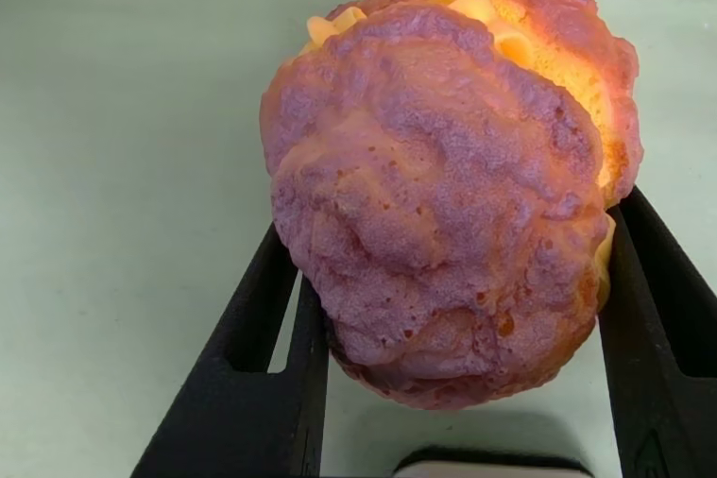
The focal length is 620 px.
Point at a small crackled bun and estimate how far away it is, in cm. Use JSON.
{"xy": [447, 187], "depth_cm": 9.5}
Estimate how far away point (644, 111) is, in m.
0.143
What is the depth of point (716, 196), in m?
0.145
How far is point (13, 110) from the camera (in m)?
0.152
